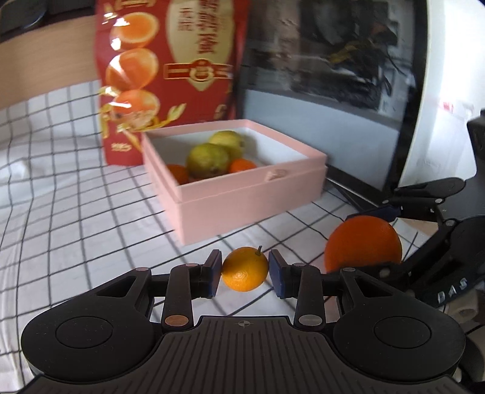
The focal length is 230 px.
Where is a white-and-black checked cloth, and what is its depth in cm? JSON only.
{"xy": [75, 196], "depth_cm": 27.6}
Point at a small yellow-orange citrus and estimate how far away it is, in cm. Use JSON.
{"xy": [244, 268], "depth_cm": 13.6}
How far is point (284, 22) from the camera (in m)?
0.29
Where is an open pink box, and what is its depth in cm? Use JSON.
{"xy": [242, 193], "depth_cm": 22.4}
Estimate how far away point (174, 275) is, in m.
0.09
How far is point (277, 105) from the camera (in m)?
0.37
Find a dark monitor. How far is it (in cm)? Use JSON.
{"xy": [333, 76], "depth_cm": 32.4}
